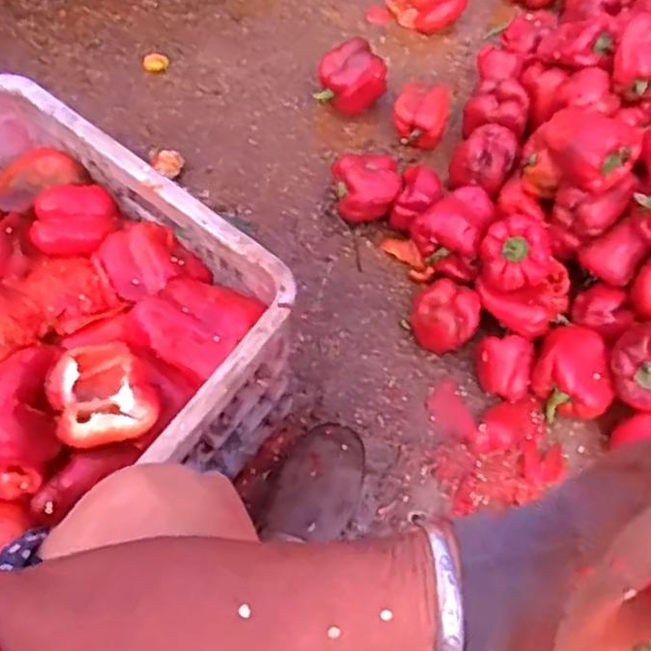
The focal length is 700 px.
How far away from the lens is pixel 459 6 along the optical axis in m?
1.060

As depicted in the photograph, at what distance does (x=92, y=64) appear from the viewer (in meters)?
1.022

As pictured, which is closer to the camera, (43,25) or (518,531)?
(518,531)

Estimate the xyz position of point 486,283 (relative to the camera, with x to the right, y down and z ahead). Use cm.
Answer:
(18.9, -5.0, 82.7)

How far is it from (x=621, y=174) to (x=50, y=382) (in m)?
0.629

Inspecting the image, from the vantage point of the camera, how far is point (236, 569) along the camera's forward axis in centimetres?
26.1

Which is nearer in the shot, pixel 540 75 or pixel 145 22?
pixel 540 75

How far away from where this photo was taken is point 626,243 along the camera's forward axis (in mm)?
813

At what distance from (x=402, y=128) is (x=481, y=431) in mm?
424

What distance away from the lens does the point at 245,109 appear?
39.77 inches

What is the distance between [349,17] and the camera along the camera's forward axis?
108.7 centimetres

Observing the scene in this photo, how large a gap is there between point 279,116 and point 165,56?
0.643ft

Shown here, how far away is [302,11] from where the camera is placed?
1.086m

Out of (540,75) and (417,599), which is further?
(540,75)

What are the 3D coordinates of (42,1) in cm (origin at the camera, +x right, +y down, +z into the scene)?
(-43.2, -49.5, 107.7)

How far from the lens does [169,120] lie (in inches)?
39.16

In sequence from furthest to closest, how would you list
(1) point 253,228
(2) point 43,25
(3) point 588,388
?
(2) point 43,25 > (1) point 253,228 > (3) point 588,388

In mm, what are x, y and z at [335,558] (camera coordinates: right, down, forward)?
(4, 89, 268)

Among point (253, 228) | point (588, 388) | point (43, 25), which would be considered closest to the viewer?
point (588, 388)

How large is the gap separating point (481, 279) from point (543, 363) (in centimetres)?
12.7

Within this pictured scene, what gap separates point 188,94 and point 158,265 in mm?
471

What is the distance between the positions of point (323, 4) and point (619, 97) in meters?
0.482

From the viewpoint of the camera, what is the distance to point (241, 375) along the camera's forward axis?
0.546 meters
